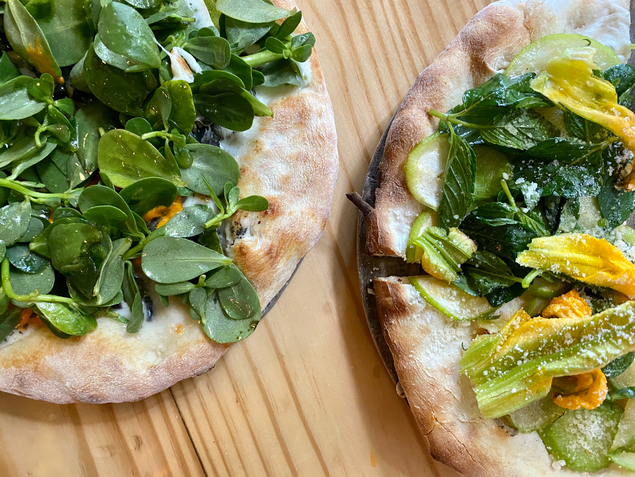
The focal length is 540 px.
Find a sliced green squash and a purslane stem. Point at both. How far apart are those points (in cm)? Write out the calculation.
Sliced green squash: pixel (558, 49), depth ~ 31.2 cm
Purslane stem: pixel (263, 57), depth ~ 28.9 cm
Difference across the image ~ 17.0 cm
Depth difference = 31.2 - 28.9 = 2.3 cm
Total distance = sqrt(difference across the image**2 + depth difference**2) = sqrt(17.0**2 + 2.3**2) = 17.2 cm
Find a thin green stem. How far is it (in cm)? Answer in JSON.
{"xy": [458, 121], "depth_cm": 30.7}
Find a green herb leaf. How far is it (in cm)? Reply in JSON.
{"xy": [456, 183], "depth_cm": 30.4}
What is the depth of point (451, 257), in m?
0.31
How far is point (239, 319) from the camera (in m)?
0.29
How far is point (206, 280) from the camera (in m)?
0.28
